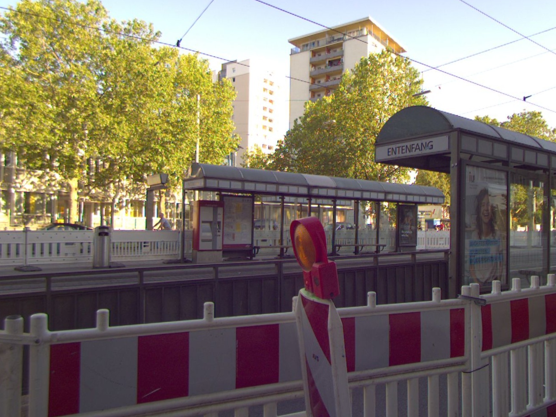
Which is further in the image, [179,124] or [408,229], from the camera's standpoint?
[179,124]

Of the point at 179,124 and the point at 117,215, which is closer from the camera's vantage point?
the point at 179,124

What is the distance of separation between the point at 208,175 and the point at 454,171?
8.61 metres

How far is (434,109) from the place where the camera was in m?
6.54

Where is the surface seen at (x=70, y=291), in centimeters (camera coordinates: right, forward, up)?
(-415, 906, -159)

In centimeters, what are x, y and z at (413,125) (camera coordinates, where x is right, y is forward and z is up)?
(211, 685, 123)

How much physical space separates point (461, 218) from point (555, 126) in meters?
72.1

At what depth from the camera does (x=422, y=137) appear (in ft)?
22.0

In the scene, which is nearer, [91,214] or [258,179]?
[258,179]

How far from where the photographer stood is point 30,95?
2801cm

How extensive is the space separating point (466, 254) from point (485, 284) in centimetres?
62

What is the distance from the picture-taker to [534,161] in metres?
7.56

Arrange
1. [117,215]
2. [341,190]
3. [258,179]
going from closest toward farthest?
1. [258,179]
2. [341,190]
3. [117,215]

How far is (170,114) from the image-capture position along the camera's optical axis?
33573 millimetres

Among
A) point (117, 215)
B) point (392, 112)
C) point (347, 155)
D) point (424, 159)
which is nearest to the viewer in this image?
point (392, 112)

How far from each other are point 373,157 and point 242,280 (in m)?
4.98

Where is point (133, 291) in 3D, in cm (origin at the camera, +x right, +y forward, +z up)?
(-292, 914, -162)

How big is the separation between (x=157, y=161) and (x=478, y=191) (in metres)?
34.1

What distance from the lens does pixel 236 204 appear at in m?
15.8

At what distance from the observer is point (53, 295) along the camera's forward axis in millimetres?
8686

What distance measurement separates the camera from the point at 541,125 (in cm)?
6381

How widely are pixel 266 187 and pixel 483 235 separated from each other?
8713 millimetres

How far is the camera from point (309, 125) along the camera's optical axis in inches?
2147
